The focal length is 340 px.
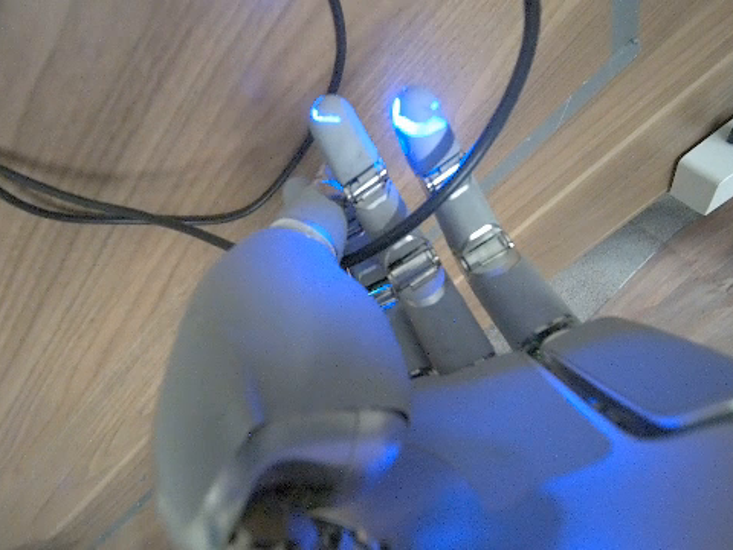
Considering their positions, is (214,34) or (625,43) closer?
(214,34)

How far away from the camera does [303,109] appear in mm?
178

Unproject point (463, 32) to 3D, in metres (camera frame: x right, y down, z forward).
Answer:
(0.050, -0.118, 0.193)

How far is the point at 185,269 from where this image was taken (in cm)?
20.6

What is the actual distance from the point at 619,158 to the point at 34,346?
48.2cm

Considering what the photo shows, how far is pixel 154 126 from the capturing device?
15.1cm

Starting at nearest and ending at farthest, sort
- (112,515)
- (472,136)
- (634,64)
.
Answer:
(472,136)
(634,64)
(112,515)

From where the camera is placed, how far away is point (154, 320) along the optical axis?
220 millimetres

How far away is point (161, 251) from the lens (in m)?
0.191

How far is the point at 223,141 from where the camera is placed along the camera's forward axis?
6.65 inches

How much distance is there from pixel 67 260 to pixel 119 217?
40mm

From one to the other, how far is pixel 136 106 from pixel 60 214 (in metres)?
0.063

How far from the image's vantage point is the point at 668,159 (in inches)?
15.07

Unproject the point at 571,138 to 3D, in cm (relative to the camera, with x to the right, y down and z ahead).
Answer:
(15.8, -9.8, 29.2)

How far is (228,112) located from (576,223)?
36.7 cm

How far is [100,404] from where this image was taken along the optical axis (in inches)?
9.79

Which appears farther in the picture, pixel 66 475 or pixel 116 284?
pixel 66 475

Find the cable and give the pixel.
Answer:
[510, 106]
